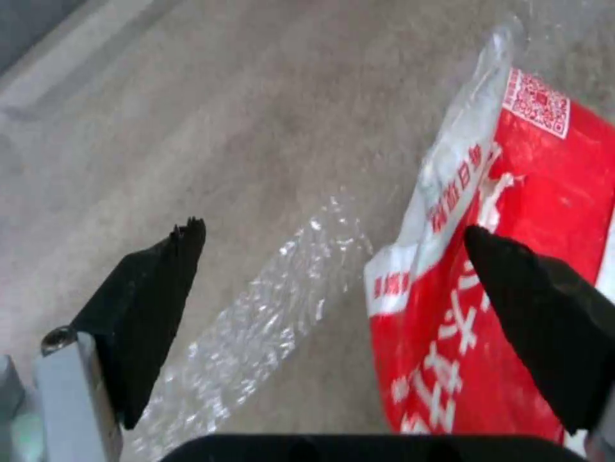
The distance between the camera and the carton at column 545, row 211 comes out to 13.8 cm.
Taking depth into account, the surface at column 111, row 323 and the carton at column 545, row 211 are 16.7 cm apart.
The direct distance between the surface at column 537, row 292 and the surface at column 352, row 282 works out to 10.1 cm.
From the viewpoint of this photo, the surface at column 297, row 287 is 18.7 cm away.
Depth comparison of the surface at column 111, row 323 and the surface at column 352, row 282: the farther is the surface at column 352, row 282.
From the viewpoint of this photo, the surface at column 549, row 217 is 13.7 cm away.
